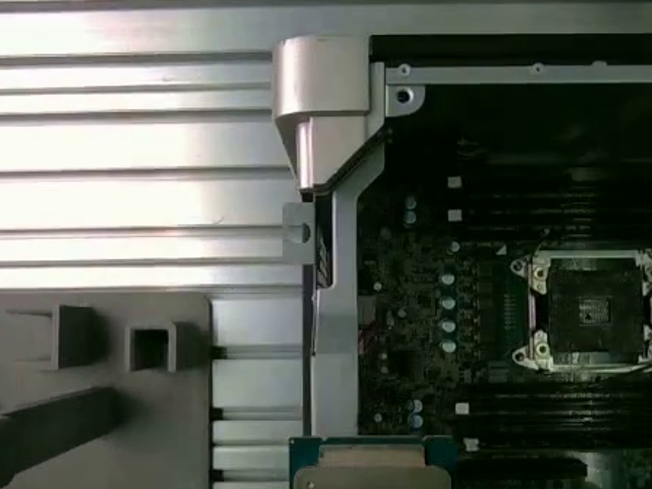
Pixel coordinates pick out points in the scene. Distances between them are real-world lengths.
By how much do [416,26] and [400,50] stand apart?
19.9cm

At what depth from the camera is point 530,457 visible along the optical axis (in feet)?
1.111

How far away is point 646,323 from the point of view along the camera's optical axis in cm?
34.6

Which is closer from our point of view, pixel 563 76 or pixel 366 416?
pixel 563 76

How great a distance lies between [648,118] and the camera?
0.872ft

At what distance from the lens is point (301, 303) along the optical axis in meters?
0.377

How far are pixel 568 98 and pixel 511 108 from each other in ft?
0.078

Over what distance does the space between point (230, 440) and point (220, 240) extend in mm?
131

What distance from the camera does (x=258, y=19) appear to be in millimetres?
405

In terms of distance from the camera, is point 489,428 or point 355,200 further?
point 489,428

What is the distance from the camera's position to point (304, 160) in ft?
0.735

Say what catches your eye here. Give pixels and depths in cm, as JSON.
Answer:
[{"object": "socket", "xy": [585, 309], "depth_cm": 34.9}]

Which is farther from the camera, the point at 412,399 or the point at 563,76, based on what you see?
the point at 412,399

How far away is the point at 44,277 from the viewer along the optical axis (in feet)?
1.269

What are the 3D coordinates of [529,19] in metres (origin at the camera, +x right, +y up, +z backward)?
(0.138, 0.152, -0.400)

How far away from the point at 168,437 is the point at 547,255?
26.6cm

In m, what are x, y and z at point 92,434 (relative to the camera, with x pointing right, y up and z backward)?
(-0.140, -0.114, -0.340)

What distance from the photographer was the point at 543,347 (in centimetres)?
34.7
